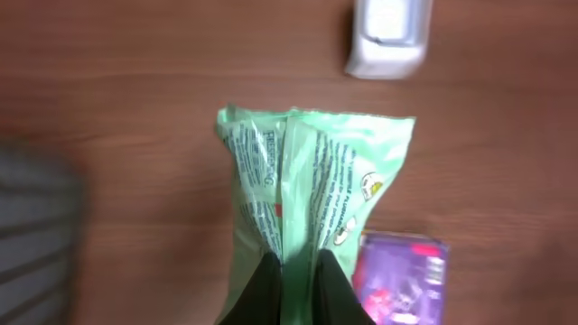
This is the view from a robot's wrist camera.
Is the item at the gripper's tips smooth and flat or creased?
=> It is creased.
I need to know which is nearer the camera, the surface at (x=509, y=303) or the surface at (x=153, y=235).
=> The surface at (x=153, y=235)
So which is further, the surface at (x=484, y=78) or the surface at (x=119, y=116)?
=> The surface at (x=484, y=78)
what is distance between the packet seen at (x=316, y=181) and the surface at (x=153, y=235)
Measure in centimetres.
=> Around 36.6 cm
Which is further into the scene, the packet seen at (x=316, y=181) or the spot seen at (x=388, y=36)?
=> The spot seen at (x=388, y=36)
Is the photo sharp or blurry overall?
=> The photo is blurry overall.
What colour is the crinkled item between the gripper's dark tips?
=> It is pale mint green.
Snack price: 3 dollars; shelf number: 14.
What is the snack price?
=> 3 dollars
